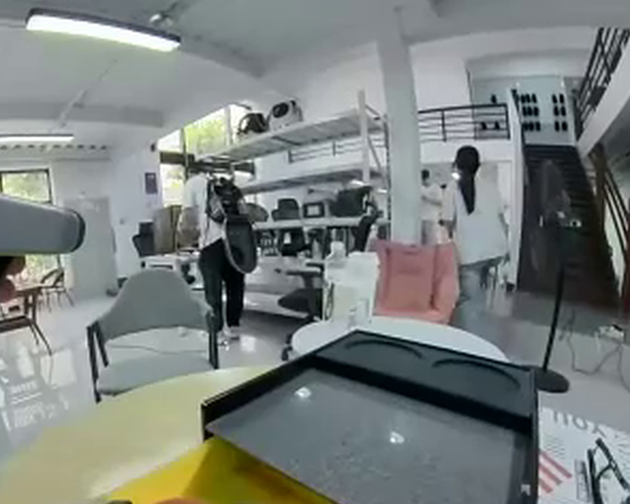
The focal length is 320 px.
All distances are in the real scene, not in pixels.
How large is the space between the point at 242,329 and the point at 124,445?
2.88 meters

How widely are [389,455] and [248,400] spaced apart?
11.1cm

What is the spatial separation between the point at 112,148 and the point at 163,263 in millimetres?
3894

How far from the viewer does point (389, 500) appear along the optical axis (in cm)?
14.9

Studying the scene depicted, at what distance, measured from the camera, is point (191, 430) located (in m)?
0.27

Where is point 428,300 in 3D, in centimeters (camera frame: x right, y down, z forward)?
(80.2, 30.8, 240.6)

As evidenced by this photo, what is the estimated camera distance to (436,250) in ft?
8.50

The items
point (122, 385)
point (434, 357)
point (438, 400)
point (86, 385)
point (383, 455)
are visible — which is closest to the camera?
point (383, 455)

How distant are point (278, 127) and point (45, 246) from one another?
3.46m

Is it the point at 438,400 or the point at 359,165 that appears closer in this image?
the point at 438,400

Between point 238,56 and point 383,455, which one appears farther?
point 238,56

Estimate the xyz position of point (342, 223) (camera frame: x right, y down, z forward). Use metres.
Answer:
(0.225, -0.233, 2.840)

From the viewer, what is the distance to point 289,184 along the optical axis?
342.9 cm

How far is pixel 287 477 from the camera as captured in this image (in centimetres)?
15.8

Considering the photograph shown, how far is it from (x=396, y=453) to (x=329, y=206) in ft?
9.59

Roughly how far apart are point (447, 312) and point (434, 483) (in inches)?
81.67

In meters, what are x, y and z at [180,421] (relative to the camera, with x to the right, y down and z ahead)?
(-0.131, 0.174, 0.283)

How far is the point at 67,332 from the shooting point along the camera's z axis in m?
2.89

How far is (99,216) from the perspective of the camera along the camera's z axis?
499.6cm

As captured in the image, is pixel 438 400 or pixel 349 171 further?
pixel 349 171

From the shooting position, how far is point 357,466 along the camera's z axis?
175 millimetres

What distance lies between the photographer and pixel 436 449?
200mm

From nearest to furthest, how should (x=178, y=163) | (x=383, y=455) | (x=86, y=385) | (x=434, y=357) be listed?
(x=383, y=455) < (x=434, y=357) < (x=86, y=385) < (x=178, y=163)
